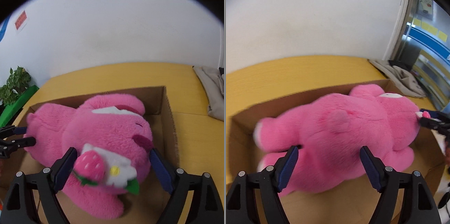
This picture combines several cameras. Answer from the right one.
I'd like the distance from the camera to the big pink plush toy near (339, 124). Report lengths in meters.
Depth: 0.129 meters.
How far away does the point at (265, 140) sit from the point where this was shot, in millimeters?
It's 150 millimeters away.
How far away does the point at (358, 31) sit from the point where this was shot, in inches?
Close to 20.4 inches.
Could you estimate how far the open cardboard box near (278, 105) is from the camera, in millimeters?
Its depth is about 177 millimeters.
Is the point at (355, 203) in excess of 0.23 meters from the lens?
no
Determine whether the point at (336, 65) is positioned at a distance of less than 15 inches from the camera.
no
